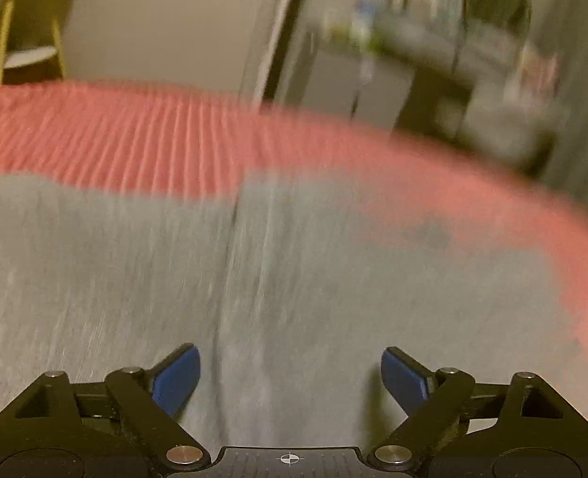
**Give the depth of pixel (460, 362) relative to the camera. Use metres.**
0.185

**Pixel (187, 326) vs pixel (250, 31): is the first one nearer the camera?**
Yes

**distance from camera to pixel (326, 266) in metres?**
0.212

**Determine whether pixel (358, 14) or pixel (253, 438) is closer to the camera.**
pixel (253, 438)

**What depth would a depth sensor at the camera report for pixel (68, 96) in metres?**
0.330

**Determine the distance from pixel (460, 362) to pixel (253, 438). Use metres.**
0.131

